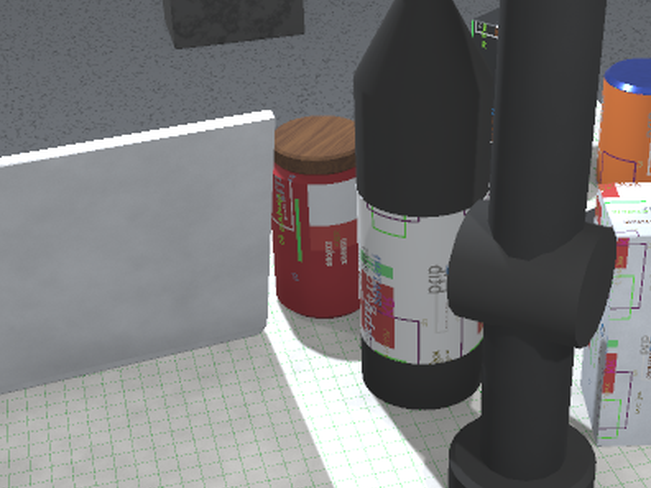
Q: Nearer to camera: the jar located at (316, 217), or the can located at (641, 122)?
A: the jar
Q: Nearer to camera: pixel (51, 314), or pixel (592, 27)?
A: pixel (592, 27)
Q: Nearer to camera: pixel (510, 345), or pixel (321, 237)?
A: pixel (510, 345)
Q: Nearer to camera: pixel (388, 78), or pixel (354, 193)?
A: pixel (388, 78)
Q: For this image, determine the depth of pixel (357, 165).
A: approx. 79.8 centimetres
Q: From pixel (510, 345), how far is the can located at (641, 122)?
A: approx. 43.1 centimetres
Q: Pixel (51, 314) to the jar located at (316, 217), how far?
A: approx. 20.0 centimetres
